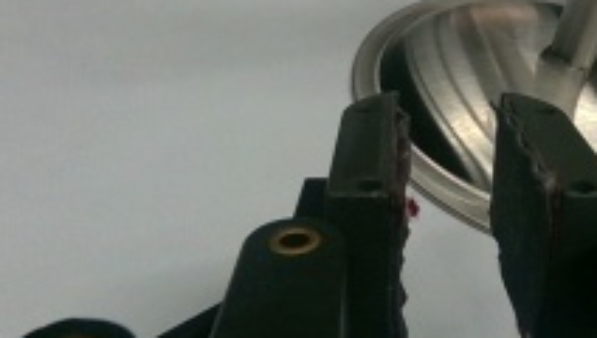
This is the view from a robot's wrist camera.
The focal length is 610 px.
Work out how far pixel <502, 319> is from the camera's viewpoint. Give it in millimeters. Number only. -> 144
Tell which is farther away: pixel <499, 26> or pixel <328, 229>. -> pixel <499, 26>
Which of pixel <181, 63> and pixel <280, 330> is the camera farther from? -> pixel <181, 63>
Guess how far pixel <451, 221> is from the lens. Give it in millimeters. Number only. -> 166
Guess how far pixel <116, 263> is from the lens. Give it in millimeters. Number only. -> 155
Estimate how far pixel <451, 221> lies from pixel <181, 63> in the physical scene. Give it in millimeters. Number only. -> 108
